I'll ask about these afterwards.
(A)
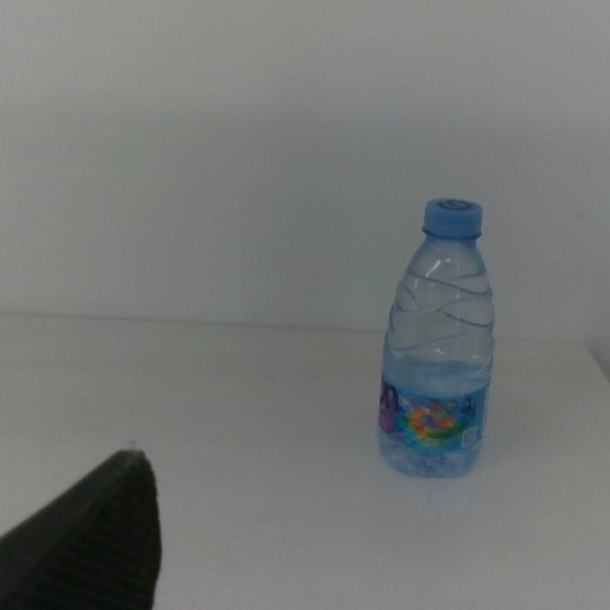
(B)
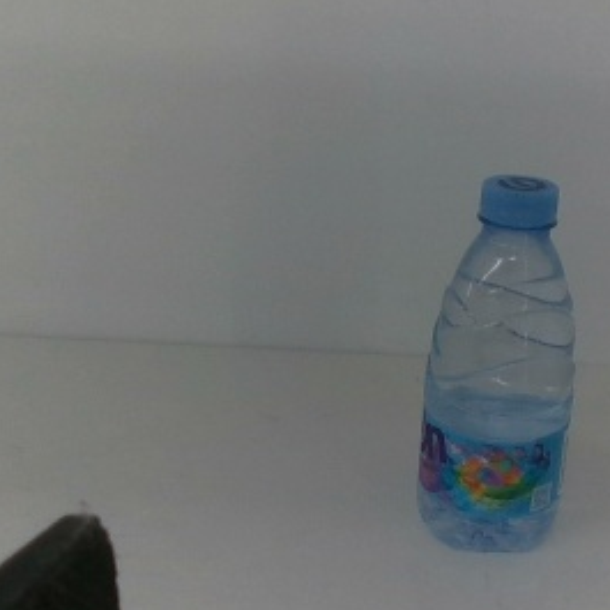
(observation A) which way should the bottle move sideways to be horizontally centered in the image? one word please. Left
